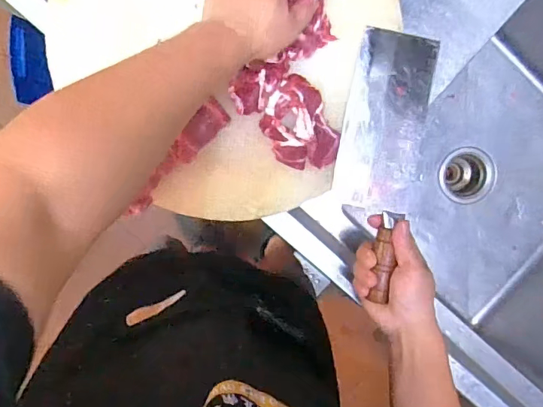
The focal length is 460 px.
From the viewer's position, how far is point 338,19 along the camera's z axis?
1.717 feet

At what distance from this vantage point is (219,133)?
0.52 metres

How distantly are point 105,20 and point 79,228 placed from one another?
0.29m

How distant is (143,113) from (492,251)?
79.9 cm

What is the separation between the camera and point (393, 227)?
1.725 feet

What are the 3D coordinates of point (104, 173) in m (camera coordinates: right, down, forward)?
(-0.113, -0.021, 0.313)

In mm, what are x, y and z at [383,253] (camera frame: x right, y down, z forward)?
(129, 58, 531)

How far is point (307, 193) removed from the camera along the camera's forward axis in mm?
538

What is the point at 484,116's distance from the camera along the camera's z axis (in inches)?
34.61

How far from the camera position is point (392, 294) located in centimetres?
52.1

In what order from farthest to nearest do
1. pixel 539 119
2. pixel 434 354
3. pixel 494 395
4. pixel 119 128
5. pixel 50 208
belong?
pixel 539 119 > pixel 494 395 > pixel 434 354 > pixel 119 128 > pixel 50 208

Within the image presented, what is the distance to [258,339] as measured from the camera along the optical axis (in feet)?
1.68

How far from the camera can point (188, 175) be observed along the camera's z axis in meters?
0.52

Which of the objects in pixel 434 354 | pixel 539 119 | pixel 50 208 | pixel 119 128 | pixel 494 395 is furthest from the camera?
pixel 539 119

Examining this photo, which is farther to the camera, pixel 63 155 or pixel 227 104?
pixel 227 104

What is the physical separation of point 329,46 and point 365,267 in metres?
0.26

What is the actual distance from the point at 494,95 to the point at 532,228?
0.902ft

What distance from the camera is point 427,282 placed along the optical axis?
51.9 cm

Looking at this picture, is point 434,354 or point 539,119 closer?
point 434,354

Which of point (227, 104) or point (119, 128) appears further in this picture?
point (227, 104)

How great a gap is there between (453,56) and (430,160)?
0.32 m

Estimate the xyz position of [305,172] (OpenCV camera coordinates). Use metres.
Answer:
(0.039, -0.036, 0.531)

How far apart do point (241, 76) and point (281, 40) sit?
0.07 meters
